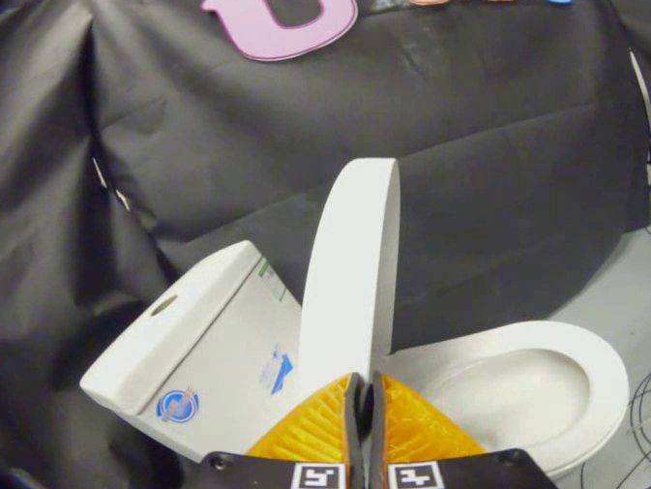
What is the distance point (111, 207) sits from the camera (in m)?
0.569

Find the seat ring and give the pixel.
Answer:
(600,377)

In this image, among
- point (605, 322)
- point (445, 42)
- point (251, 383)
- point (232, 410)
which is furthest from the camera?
point (605, 322)

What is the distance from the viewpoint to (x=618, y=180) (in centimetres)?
62.1

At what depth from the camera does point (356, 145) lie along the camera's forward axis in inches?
23.85

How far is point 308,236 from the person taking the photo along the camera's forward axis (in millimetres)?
682

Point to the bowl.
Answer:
(518,397)

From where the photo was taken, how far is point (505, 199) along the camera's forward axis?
0.638m

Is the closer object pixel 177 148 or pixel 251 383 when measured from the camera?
pixel 251 383

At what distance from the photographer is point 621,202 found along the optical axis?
65.0cm

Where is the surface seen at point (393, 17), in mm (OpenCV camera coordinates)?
(115, -545, 486)

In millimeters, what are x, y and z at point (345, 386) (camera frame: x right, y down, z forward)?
(7, 68, 120)

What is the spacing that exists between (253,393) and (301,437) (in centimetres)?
28.7

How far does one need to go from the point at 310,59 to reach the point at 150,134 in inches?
15.17

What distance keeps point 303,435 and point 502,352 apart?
416 mm

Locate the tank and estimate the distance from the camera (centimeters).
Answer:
(199, 337), 30.6 centimeters

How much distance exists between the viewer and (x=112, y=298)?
48.7 centimetres

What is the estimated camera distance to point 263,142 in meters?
0.609

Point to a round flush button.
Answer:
(163, 304)

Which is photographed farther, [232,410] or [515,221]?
[515,221]

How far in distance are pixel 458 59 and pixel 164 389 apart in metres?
0.788
